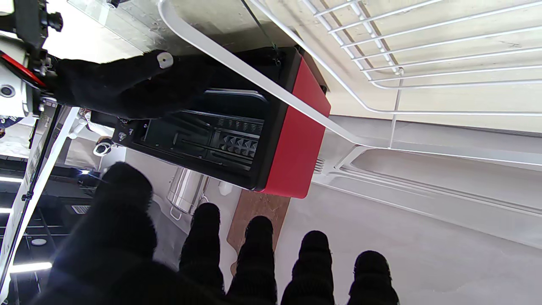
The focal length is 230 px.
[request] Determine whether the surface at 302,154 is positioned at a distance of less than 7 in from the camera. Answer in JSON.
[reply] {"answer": false}
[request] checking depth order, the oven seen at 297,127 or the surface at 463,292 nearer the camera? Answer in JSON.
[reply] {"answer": "oven seen at 297,127"}
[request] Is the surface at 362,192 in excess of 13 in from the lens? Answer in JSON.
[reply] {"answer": true}
